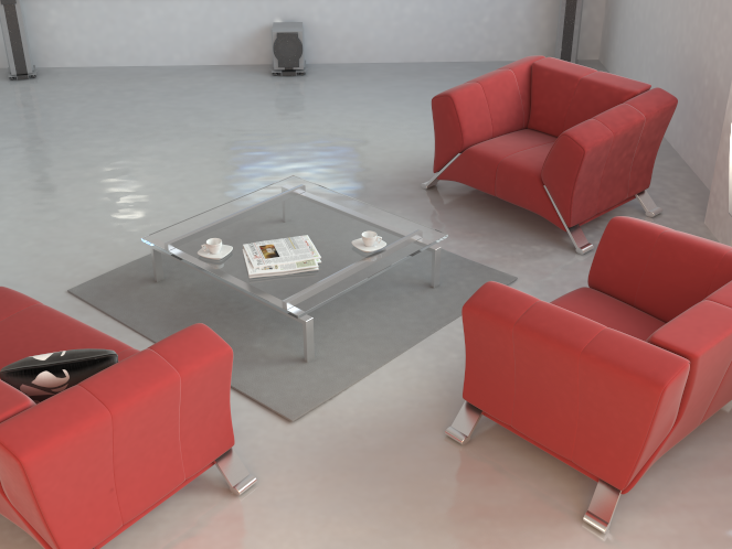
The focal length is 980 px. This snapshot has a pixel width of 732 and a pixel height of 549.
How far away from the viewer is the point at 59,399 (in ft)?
10.4

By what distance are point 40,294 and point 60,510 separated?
7.22ft

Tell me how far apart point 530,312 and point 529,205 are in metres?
2.07

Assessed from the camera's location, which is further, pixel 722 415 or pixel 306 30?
pixel 306 30

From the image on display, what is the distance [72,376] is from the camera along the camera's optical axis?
339 cm

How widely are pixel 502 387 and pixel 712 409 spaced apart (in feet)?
2.79

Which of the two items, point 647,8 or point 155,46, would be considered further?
point 155,46

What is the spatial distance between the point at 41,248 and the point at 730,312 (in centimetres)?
380

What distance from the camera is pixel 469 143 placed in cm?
597

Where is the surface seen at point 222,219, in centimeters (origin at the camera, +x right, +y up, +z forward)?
(-77, 29, 528)

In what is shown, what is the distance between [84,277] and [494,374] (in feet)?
8.22

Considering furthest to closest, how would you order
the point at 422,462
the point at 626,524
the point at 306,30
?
1. the point at 306,30
2. the point at 422,462
3. the point at 626,524

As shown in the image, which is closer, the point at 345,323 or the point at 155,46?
the point at 345,323

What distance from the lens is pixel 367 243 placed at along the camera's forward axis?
496 centimetres

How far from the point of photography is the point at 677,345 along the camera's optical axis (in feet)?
11.1

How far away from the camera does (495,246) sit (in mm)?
5637

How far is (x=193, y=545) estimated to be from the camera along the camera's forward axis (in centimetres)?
357

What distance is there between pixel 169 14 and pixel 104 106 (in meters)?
1.20

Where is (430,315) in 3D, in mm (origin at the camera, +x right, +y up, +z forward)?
(325, -211, 4962)

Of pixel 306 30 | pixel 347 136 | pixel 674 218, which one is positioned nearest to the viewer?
pixel 674 218

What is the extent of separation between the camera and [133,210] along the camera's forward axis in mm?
6070

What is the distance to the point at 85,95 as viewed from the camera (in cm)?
794

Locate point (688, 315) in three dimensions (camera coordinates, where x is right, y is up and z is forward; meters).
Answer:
(1.18, -0.15, 3.57)
